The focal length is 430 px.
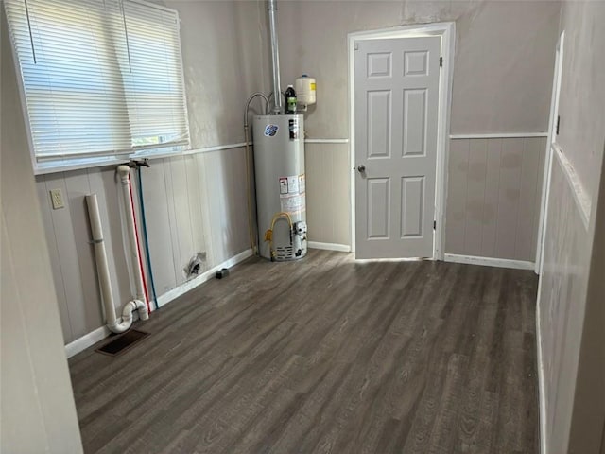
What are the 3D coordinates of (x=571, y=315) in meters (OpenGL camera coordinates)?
(0.79, -0.26, -1.27)

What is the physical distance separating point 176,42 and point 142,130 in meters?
0.80

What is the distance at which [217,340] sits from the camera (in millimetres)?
2879

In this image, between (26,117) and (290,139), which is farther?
(290,139)

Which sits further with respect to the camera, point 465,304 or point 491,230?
point 491,230

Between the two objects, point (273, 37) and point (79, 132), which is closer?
point (79, 132)

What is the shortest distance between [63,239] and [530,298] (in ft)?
10.9

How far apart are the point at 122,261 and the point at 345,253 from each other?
7.63ft

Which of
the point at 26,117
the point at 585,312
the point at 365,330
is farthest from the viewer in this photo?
the point at 365,330

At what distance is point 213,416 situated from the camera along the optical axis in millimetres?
2139

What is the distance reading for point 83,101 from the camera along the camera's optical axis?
2689 mm

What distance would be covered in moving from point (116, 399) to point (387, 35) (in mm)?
3651

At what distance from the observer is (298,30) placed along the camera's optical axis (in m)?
4.30

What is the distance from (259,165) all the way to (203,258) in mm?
1078

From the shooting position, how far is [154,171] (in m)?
3.29

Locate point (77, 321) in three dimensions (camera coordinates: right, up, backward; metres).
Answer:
(-1.46, -0.61, -2.79)

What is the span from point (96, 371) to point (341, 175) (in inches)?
113

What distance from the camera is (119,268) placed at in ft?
10.0

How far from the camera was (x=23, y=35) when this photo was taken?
7.67ft

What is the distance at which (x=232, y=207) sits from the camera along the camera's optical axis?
14.0 feet

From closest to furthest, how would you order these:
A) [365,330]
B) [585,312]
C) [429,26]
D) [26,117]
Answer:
[585,312], [26,117], [365,330], [429,26]

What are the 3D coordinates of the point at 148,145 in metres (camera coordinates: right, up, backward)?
(-1.15, 0.61, -3.23)

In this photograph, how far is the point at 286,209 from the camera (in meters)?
4.30
